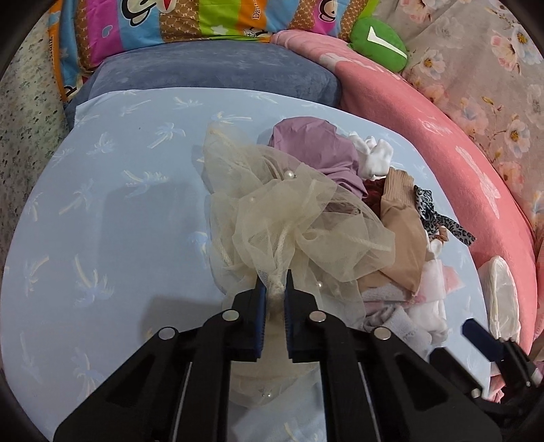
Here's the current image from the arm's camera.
Compute the depth of point x=368, y=258 in camera coordinates. Tell me briefly. -> 11.7 centimeters or so.
For this image, is point x=277, y=103 less than 20 centimeters away from the camera? -> nope
Give me the difference in range between point x=164, y=126 and point x=115, y=237, the first being farther. Tell me briefly. -> Just about 8.0 centimeters.
